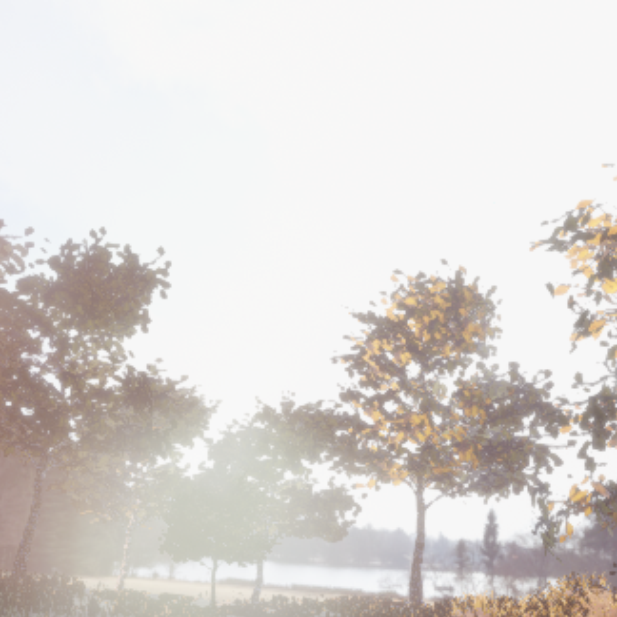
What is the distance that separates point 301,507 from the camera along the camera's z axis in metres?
56.5

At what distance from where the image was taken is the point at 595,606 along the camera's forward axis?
37.1 m

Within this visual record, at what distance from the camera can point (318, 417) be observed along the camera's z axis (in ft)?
185

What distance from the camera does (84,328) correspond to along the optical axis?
143ft

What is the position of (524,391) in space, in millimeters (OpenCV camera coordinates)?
(19597, 8178, 58413)

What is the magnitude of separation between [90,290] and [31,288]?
14.2ft

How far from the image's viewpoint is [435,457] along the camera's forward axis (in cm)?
5221

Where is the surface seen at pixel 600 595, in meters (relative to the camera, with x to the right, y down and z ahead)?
(18.27, 18.27, 38.22)

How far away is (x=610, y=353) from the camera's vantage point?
34.7m

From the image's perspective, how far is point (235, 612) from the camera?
36.4 metres

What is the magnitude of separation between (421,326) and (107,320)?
97.3 ft

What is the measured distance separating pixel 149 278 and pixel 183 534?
20641mm

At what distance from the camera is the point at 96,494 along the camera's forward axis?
53061 millimetres

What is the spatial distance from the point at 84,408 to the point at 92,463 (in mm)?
8360

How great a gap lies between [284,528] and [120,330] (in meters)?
22.3

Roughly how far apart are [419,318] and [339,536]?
70.5 feet

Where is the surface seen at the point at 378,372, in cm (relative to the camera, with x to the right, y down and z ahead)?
(669, 687, 6220)

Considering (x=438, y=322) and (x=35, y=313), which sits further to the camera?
(x=438, y=322)

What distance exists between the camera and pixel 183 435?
58864mm
